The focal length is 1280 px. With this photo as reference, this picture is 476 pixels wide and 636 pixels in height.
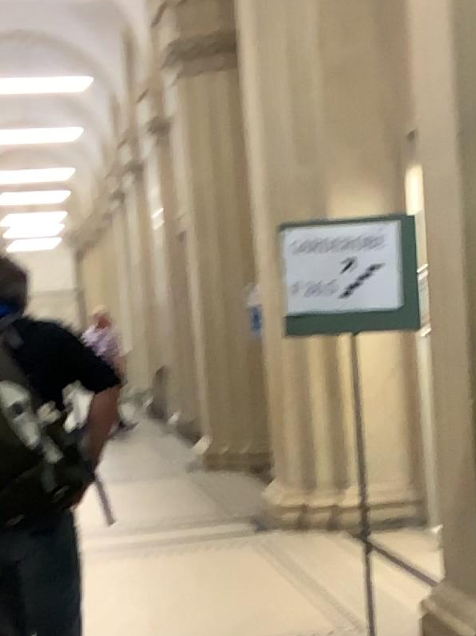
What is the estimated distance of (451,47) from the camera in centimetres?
493

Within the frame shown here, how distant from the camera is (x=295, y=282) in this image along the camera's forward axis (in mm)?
4470

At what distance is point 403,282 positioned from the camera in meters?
4.37

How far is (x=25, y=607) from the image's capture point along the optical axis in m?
3.90
